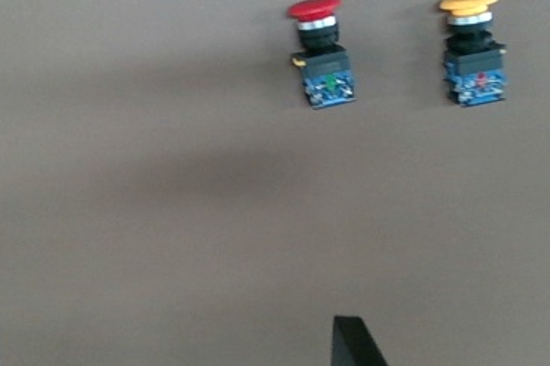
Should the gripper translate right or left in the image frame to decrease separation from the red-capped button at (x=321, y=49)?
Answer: right
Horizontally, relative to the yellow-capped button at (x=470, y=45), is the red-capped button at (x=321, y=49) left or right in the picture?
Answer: left
